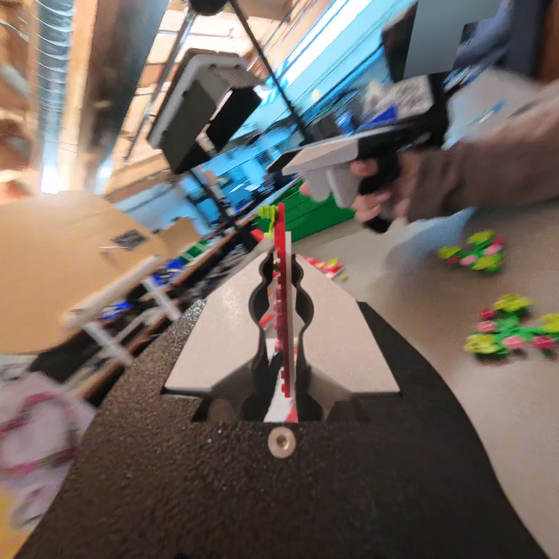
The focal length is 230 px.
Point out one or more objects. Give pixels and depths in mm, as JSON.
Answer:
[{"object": "grey tabletop", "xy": [453, 423], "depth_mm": 57}, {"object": "red plate", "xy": [280, 290], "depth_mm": 134}, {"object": "large tan cardboard box", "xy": [57, 266], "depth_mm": 381}]

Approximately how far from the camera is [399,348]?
0.08 metres

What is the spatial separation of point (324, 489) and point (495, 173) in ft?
0.92

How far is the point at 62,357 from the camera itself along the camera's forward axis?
2.13m

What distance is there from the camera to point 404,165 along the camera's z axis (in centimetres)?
23.5

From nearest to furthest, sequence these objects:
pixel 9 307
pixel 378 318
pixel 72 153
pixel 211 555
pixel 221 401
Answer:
pixel 211 555
pixel 221 401
pixel 378 318
pixel 9 307
pixel 72 153

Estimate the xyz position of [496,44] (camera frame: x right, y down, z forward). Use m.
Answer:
(1.011, -1.094, 1.091)

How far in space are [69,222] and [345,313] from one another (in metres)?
0.56

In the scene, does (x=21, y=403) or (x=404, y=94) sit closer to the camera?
(x=404, y=94)

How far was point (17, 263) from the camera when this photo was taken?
0.35 metres

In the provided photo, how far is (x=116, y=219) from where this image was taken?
521 millimetres

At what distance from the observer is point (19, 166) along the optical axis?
133.57 inches

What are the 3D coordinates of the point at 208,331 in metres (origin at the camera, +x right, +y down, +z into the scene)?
(-0.024, 0.018, 0.081)

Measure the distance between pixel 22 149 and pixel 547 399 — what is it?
5475 mm

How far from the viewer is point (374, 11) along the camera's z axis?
169.60 inches

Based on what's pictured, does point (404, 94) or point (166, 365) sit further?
point (404, 94)

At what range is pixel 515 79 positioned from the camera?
0.65 metres

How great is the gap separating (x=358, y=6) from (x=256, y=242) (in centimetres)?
622.6
